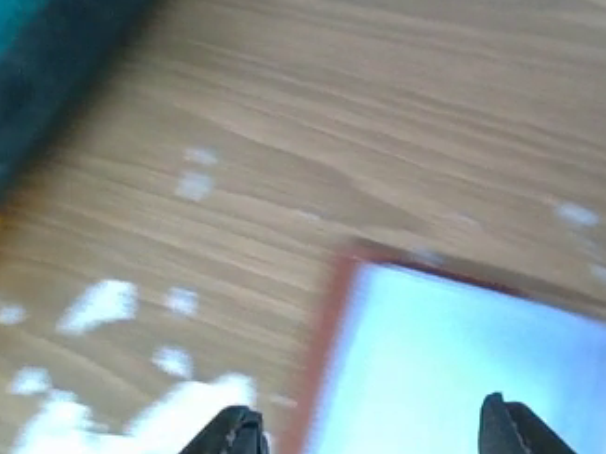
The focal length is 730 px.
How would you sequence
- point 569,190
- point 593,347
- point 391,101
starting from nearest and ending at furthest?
point 593,347 < point 569,190 < point 391,101

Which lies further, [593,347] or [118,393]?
[118,393]

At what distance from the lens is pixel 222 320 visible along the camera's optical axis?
23.4 cm

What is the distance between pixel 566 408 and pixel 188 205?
13.6 centimetres

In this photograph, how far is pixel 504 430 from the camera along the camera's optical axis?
0.09 m

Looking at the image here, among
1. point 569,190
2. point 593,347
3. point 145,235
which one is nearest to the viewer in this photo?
point 593,347

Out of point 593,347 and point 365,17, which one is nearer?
point 593,347

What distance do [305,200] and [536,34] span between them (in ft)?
0.29

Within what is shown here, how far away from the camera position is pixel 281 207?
23.4 centimetres

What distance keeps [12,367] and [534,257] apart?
18.2 cm

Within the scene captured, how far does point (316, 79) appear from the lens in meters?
0.24

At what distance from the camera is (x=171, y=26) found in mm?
270

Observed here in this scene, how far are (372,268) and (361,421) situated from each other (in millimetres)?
42

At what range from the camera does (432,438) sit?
188 mm

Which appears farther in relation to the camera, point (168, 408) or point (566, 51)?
point (168, 408)

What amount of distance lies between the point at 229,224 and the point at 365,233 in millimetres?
47

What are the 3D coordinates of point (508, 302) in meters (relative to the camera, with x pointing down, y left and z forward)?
(0.020, -0.054, 0.188)

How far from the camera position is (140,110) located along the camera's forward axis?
0.875ft

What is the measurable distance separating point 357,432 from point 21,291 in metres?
0.14

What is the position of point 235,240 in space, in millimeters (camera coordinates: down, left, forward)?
(4, 21, 238)

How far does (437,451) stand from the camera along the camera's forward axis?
18.7cm

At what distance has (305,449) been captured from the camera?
205mm

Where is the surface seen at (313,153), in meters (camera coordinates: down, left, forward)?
(-0.024, -0.004, 0.234)
